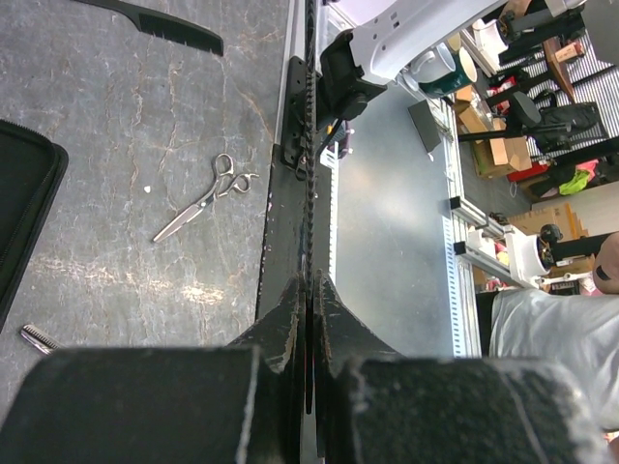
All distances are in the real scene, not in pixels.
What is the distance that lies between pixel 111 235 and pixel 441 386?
0.382 metres

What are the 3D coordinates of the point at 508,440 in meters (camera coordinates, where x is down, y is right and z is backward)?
(0.016, 0.015, -0.030)

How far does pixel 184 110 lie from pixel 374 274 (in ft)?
1.228

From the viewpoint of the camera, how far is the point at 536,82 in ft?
10.959

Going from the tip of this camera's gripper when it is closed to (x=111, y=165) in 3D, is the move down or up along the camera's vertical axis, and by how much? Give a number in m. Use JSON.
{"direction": "up", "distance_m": 0.086}

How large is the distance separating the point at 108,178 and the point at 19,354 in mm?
169

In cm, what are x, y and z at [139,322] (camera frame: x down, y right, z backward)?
(8.4, -16.5, -35.5)

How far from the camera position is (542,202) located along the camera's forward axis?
4000 mm

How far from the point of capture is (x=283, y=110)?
0.569 metres

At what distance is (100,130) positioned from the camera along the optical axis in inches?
14.66

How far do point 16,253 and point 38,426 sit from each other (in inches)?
12.85

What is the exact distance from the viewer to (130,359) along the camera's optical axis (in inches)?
1.34

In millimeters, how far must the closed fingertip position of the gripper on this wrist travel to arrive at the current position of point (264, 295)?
323

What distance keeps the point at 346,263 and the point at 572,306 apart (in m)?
0.553

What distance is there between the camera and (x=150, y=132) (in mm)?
410

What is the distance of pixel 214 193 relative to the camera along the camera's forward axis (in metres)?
0.445

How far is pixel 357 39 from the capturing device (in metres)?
0.455

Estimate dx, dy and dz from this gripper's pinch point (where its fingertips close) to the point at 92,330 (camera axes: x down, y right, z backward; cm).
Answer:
(6.5, -19.2, -17.7)

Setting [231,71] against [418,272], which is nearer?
[231,71]

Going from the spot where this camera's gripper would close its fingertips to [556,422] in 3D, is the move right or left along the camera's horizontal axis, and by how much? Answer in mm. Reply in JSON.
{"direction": "right", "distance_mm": 21}

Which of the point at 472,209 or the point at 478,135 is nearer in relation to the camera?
the point at 472,209

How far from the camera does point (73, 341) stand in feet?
1.032

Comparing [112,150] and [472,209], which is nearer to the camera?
[112,150]

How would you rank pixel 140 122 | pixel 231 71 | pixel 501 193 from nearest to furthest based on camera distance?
pixel 140 122 < pixel 231 71 < pixel 501 193

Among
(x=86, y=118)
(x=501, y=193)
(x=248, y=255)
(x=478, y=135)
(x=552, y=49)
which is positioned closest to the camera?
(x=86, y=118)

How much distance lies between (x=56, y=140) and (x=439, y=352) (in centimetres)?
66.5

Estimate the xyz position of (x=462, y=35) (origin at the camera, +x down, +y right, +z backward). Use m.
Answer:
(-0.624, 0.464, -1.181)
